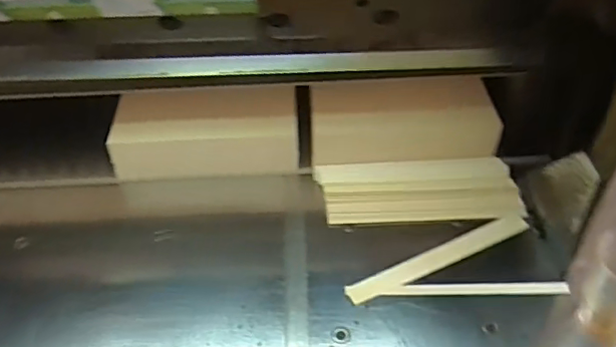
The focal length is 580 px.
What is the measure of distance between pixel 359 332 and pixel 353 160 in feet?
0.708

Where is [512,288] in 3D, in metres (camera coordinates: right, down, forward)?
(0.198, 0.112, 0.561)

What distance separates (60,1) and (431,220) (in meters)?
0.418

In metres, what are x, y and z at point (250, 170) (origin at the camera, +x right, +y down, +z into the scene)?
(-0.070, -0.003, 0.702)

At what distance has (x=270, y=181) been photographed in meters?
0.704

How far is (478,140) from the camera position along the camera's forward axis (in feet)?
2.190

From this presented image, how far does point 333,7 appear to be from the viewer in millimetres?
513

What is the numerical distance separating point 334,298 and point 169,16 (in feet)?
0.996

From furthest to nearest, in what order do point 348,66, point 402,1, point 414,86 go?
1. point 414,86
2. point 348,66
3. point 402,1

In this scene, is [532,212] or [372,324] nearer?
[372,324]

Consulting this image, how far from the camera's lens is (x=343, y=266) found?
589 mm

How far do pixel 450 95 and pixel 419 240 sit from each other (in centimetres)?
17.8

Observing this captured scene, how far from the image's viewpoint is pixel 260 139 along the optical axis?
2.214ft

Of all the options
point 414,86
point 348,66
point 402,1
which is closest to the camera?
point 402,1

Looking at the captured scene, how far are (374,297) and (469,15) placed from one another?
282mm

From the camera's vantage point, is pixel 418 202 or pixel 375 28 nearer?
pixel 375 28

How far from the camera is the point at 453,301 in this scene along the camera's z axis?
0.554m

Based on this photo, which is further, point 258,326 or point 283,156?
point 283,156

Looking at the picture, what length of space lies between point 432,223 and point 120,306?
33.5 centimetres

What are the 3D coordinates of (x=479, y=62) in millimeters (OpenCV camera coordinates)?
(179, -116, 606)

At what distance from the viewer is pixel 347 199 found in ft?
2.103

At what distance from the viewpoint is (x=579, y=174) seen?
0.519 meters

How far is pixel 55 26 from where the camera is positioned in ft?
1.729
